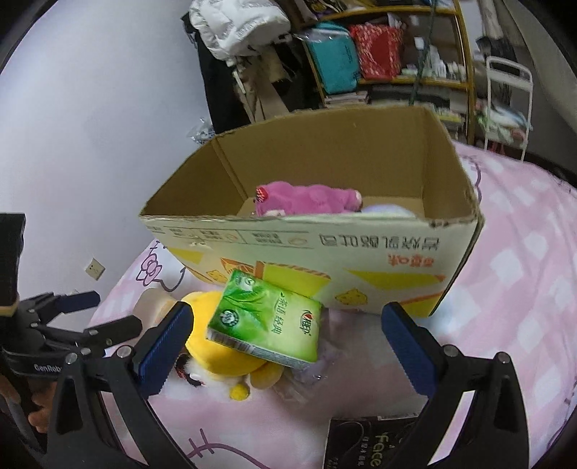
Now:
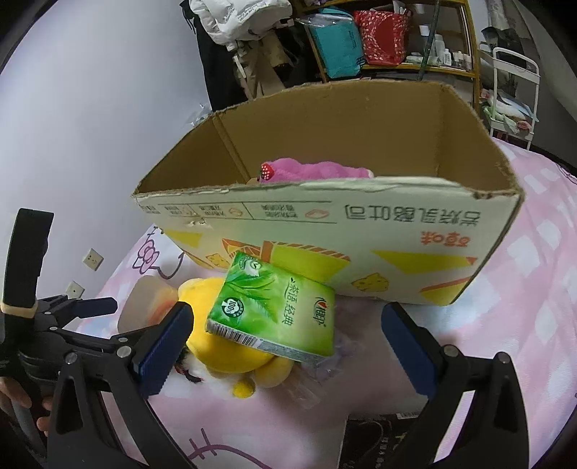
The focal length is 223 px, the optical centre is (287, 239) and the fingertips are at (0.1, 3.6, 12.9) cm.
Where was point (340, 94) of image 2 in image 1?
[330, 120]
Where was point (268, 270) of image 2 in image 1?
[260, 286]
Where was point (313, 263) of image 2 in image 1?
[300, 280]
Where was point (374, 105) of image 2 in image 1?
[362, 131]
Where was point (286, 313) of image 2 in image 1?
[275, 323]
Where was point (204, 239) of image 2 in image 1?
[205, 258]
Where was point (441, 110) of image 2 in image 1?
[424, 135]
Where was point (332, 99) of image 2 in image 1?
[323, 125]
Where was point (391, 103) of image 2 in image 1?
[377, 128]
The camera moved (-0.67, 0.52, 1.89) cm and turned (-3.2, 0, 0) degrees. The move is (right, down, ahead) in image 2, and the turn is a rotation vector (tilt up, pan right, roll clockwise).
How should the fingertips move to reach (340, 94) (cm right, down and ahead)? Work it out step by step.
Match in image 1: (330, 120)
Lens distortion: too large to triangulate
Depth ≈ 16.1 cm
Right of the camera ≈ 4.7 cm
Down from the camera ≈ -12.7 cm
Offset = (right, down, depth) − fingertips = (4.7, -12.7, 16.1) − (0.1, 3.6, 12.9) = (4.6, -16.3, 3.2) cm
If I closed now, would that point be between the fingertips? no
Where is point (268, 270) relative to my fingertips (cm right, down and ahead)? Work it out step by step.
Match in image 1: (260, 286)
Lens distortion: small
With the camera's turn undone = (260, 286) rotated by (3.2, 0, 0) degrees = (260, 273)
Disparity in x = 260 − 268 = -8 px, too small to triangulate
Depth ≈ 13.7 cm
Right of the camera = (x − centre x) × depth ÷ focal length = (268 − 287) × 13.7 ÷ 223 = -1.2 cm
Down from the camera = (y − centre y) × depth ÷ focal length = (270 − 239) × 13.7 ÷ 223 = 1.9 cm
Offset = (right, down, depth) − fingertips = (-1.2, 1.9, 13.7) − (0.1, 3.6, 12.9) = (-1.3, -1.7, 0.8) cm
If I closed now, would that point be between the fingertips? maybe
